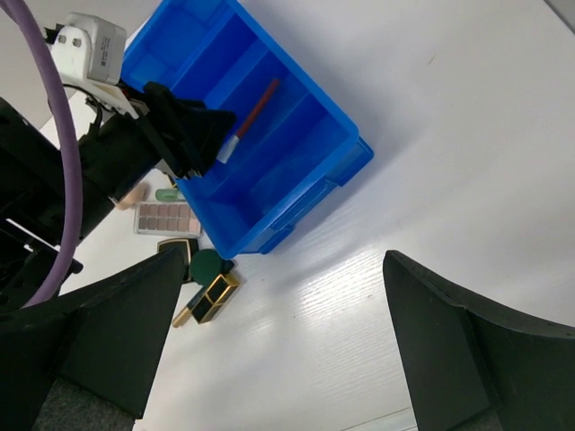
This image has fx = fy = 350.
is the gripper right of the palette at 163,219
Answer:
yes
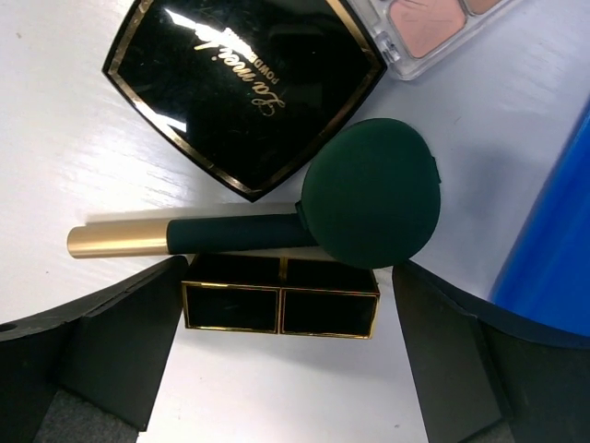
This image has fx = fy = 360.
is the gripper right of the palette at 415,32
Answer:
no
